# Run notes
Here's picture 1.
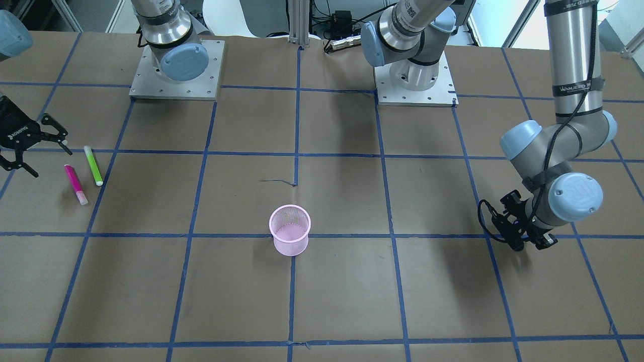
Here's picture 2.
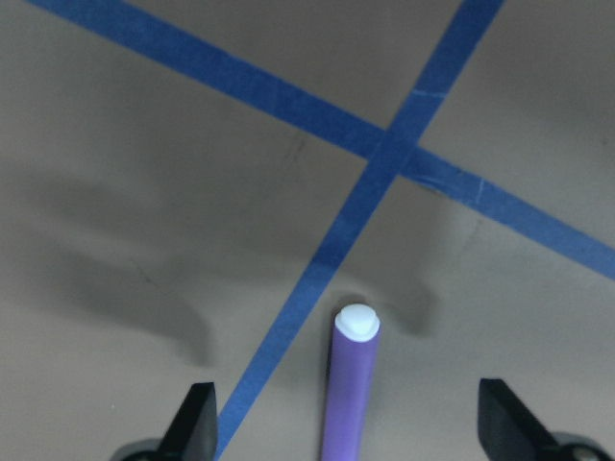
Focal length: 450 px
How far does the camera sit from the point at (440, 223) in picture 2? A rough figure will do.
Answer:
0.14 meters
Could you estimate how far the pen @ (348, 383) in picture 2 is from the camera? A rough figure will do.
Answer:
0.16 meters
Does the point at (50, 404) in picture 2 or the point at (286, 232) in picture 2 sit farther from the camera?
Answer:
The point at (50, 404) in picture 2
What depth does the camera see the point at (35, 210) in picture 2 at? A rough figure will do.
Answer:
0.13 meters
